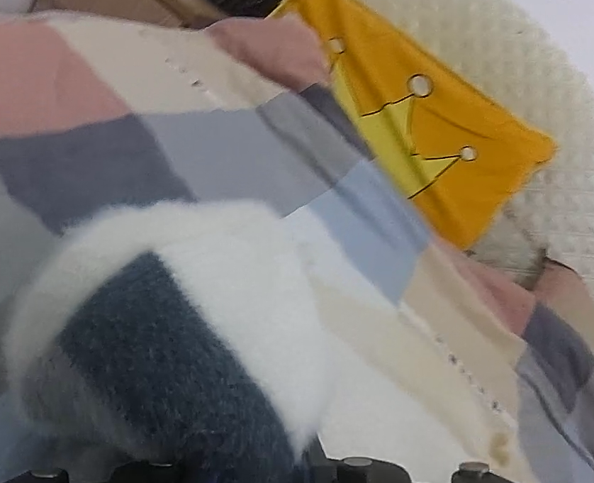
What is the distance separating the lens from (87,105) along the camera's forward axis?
1.470ft

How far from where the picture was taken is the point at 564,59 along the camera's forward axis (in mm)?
1082

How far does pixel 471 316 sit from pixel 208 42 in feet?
2.067

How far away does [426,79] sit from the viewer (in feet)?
3.484

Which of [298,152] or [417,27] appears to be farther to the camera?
[417,27]

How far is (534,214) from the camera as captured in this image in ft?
3.740

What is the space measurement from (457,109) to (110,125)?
799 millimetres

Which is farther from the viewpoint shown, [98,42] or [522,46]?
[522,46]

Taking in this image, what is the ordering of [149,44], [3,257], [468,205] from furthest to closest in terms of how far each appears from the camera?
[468,205]
[149,44]
[3,257]

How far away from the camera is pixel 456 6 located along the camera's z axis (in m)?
1.132

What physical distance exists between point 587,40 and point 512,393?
3.079ft

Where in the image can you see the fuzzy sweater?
(184, 357)

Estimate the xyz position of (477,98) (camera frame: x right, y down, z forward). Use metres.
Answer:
(0.382, -0.310, 1.061)

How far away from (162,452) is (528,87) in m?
1.221

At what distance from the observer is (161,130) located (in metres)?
0.517

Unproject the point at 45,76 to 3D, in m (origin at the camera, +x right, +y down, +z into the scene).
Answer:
(-0.226, -0.159, 0.434)

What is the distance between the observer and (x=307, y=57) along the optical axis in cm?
92.9

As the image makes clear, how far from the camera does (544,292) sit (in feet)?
3.499
